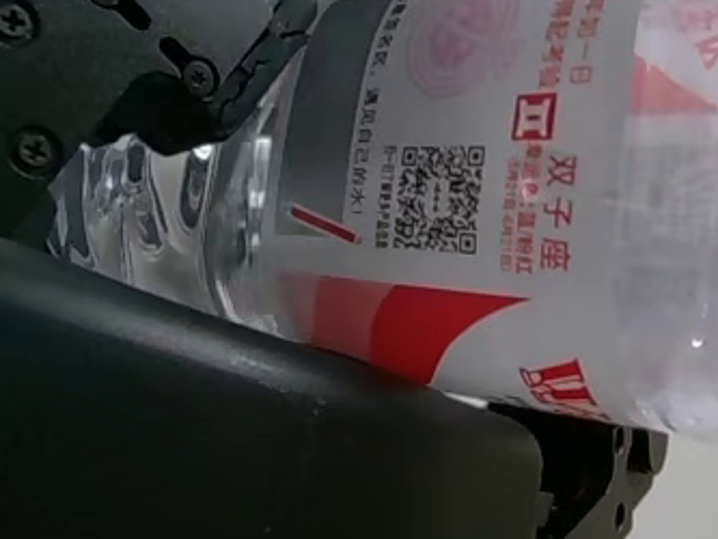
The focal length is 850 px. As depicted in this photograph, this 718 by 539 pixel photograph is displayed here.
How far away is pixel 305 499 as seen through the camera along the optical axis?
6.8cm

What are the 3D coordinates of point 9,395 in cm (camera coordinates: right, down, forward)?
(-2.1, 0.8, 5.6)

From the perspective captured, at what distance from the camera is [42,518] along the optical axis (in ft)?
0.19

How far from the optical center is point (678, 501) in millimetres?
381

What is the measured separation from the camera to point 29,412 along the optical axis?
0.06 m

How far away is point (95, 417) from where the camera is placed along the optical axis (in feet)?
0.20

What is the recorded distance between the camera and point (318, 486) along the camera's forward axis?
69mm

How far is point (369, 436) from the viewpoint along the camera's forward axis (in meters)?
0.07

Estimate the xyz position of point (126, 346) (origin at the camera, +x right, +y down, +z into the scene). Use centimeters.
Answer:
(-1.6, 0.5, 6.1)

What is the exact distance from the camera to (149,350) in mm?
62

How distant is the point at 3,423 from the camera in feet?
0.18

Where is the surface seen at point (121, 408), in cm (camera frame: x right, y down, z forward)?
(-1.6, 0.9, 6.0)
